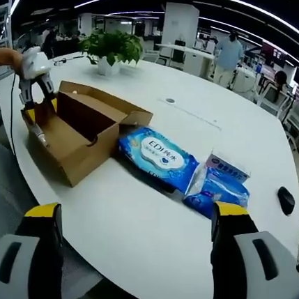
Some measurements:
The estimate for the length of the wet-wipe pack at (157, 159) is 18.7 cm.
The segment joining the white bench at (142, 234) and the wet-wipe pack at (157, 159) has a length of 16.1 cm.
